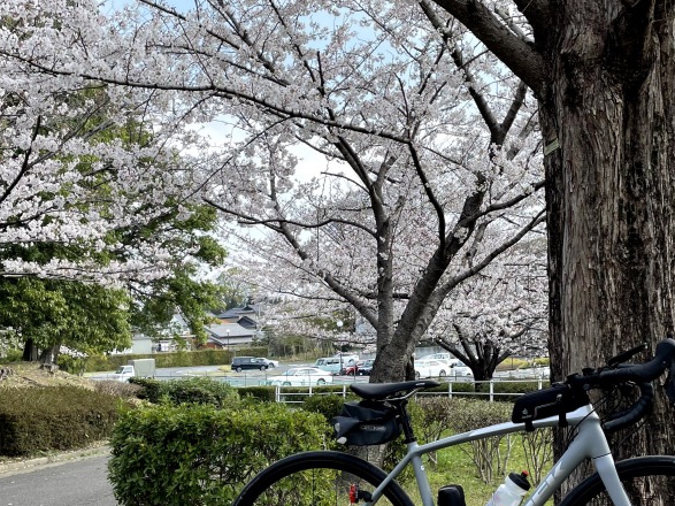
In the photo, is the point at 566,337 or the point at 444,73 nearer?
the point at 566,337

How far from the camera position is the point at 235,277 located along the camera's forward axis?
17.5 meters

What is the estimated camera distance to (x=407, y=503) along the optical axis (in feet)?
8.19

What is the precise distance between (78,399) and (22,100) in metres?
7.33

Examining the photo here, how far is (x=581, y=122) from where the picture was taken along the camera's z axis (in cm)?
255

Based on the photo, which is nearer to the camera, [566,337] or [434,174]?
[566,337]

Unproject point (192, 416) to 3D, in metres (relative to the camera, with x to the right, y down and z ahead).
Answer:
(-0.87, 1.00, 4.56)

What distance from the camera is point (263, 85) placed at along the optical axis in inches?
252

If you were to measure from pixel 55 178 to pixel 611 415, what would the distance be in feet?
39.6

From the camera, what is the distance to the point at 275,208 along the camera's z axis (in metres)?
9.19

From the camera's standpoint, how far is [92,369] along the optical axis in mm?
48696

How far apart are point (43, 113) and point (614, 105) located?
6.05 meters

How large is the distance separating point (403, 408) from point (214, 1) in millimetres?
4771

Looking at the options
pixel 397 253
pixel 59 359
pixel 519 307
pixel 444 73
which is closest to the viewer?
pixel 444 73

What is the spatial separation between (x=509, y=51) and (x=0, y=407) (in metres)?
11.3

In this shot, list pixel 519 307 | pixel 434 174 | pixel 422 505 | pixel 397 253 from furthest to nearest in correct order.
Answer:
pixel 519 307
pixel 397 253
pixel 434 174
pixel 422 505

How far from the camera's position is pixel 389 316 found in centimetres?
782

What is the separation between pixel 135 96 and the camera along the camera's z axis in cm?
638

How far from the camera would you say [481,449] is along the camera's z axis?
7.34 m

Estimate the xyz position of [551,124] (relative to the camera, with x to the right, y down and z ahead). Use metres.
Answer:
(0.81, -0.48, 2.71)

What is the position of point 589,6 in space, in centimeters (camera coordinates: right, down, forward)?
(91, -89, 260)

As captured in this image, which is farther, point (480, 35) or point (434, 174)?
point (434, 174)

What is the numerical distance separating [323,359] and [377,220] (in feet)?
128
